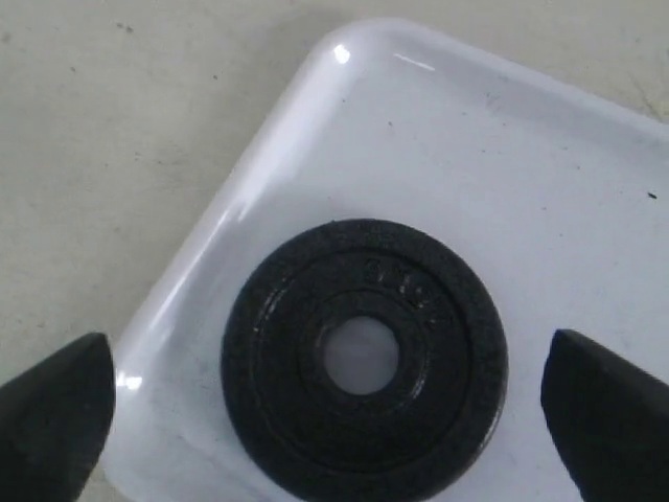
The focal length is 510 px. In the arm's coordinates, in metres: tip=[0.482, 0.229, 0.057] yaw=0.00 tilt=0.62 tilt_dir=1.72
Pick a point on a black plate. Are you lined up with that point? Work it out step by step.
Black plate: at (283, 357)
Spot straight below the gripper: (340, 366)
Gap right in the image ≈ -0.016 m
Gap up in the image ≈ 0.002 m
Image right, in the arm's axes = (cos(yaw), sin(yaw)) = (cos(0.00), sin(0.00)) = (1.000, 0.000)
Image up, in the arm's axes = (-sin(yaw), cos(yaw)) = (0.000, 1.000)
Move = gap right × image right + gap up × image up = -0.016 × (1.000, 0.000) + 0.002 × (0.000, 1.000) = (-0.016, 0.002) m
Target = tip + move = (0.482, 0.229) + (-0.016, 0.002) = (0.466, 0.231) m
Length of the move = √((-0.016)² + 0.002²) = 0.016 m
Lined up (within 0.02 m)? 0.016 < 0.02, so yes
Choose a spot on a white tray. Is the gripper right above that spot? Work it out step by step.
White tray: at (439, 137)
Spot straight below the gripper: (340, 366)
Gap right in the image ≈ 0.034 m
Gap up in the image ≈ 0.080 m
Image right, in the arm's axes = (cos(yaw), sin(yaw)) = (cos(0.00), sin(0.00)) = (1.000, 0.000)
Image up, in the arm's axes = (-sin(yaw), cos(yaw)) = (0.000, 1.000)
Move = gap right × image right + gap up × image up = 0.034 × (1.000, 0.000) + 0.080 × (0.000, 1.000) = (0.034, 0.080) m
Target = tip + move = (0.482, 0.229) + (0.034, 0.080) = (0.516, 0.309) m
Length of the move = √(0.034² + 0.080²) = 0.087 m
Lined up (within 0.02 m)? 0.087 ≥ 0.02, so no
